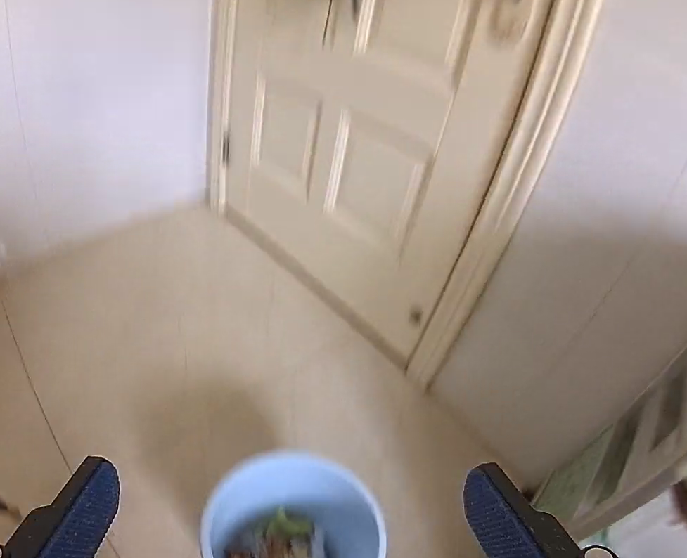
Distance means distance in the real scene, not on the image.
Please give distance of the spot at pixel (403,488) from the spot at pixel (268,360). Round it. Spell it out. thirty-nine centimetres
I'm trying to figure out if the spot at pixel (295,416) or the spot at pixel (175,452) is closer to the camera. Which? the spot at pixel (175,452)
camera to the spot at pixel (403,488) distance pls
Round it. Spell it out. seventy-seven centimetres
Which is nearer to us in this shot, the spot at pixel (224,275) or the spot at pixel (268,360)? the spot at pixel (268,360)
